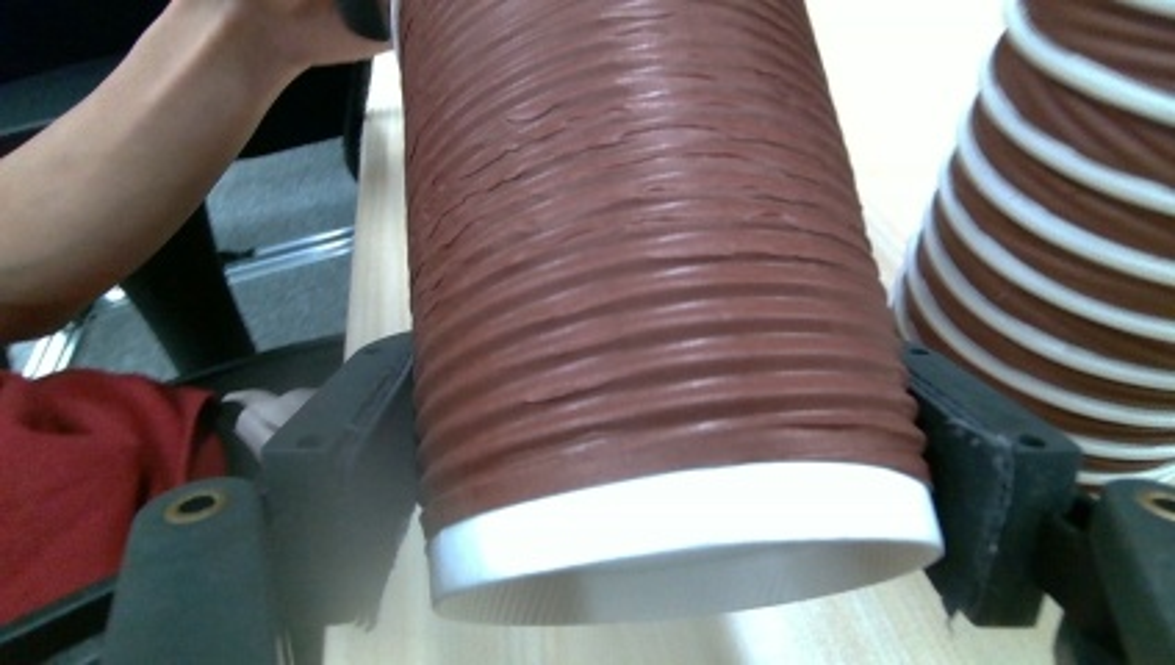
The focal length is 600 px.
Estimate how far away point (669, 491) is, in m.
0.052
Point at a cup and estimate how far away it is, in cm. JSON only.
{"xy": [638, 278], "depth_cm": 5.8}
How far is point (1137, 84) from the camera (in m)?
0.099
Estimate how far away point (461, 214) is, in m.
0.069
